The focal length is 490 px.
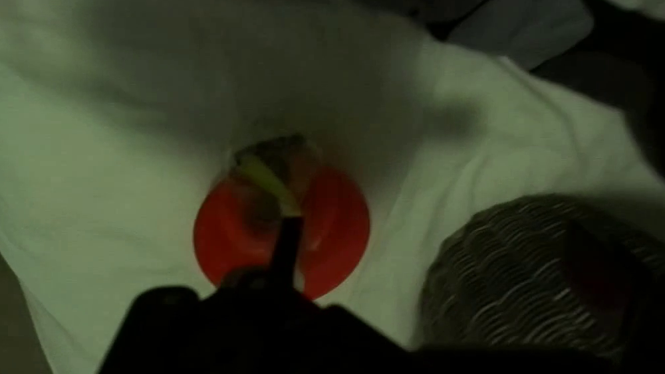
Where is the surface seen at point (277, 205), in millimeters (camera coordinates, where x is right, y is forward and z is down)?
(-39, 345, 13)

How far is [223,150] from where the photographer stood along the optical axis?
36.5 centimetres

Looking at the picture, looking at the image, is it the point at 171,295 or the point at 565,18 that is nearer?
the point at 171,295

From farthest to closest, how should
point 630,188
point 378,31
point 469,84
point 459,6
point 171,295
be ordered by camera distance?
point 630,188 → point 469,84 → point 378,31 → point 459,6 → point 171,295

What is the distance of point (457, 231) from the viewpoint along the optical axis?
0.42 m

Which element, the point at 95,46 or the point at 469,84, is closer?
the point at 95,46

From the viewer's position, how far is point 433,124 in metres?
0.38

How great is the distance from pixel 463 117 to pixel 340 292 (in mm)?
183

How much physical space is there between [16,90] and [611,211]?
48.4cm

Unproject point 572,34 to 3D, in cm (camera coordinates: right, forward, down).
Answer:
(15.9, 32.0, -10.1)

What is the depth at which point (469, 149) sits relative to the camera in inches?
15.69

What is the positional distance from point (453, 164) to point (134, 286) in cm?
28.3

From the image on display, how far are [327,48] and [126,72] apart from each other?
13.8 cm

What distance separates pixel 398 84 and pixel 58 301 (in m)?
0.33

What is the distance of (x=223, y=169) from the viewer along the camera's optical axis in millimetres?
373

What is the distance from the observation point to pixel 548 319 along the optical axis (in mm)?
295

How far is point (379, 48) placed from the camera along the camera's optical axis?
34.8cm

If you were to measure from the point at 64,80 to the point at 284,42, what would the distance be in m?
0.15

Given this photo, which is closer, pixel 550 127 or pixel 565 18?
pixel 565 18

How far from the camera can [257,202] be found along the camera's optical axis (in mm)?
347

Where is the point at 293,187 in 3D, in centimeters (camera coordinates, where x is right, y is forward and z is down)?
(-2.7, 34.3, 0.0)

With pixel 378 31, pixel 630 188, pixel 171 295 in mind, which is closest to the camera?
pixel 171 295

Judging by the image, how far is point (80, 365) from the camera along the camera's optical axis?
1.443 ft
